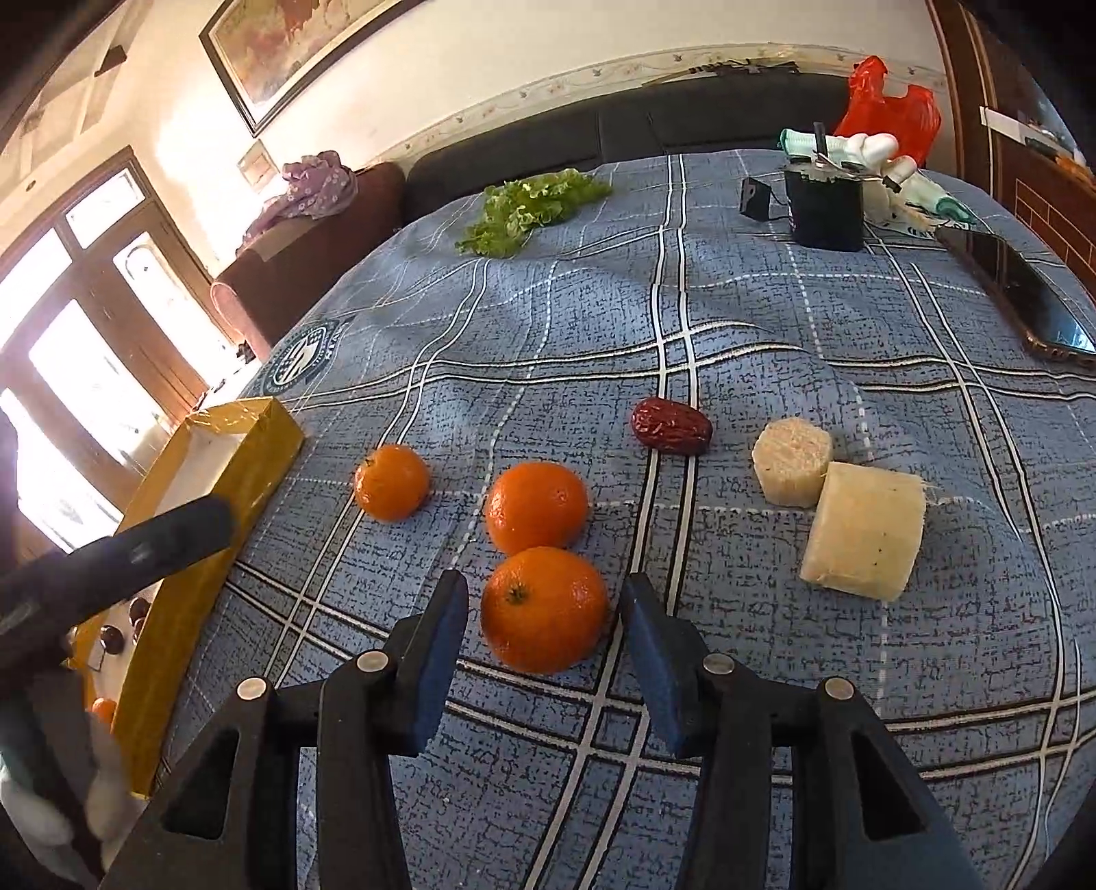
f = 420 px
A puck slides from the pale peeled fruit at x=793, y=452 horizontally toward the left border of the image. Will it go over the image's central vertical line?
yes
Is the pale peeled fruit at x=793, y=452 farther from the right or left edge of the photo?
left
